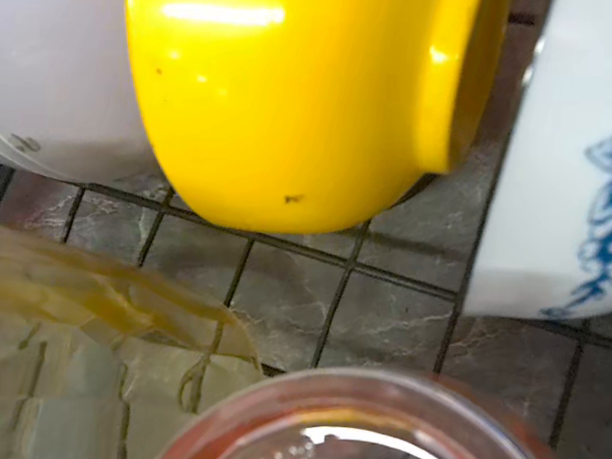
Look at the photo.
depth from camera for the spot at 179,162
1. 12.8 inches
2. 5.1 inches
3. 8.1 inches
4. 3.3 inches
2
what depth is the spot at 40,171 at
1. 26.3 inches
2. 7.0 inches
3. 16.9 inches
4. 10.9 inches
2
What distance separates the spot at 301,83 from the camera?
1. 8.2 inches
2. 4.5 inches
2
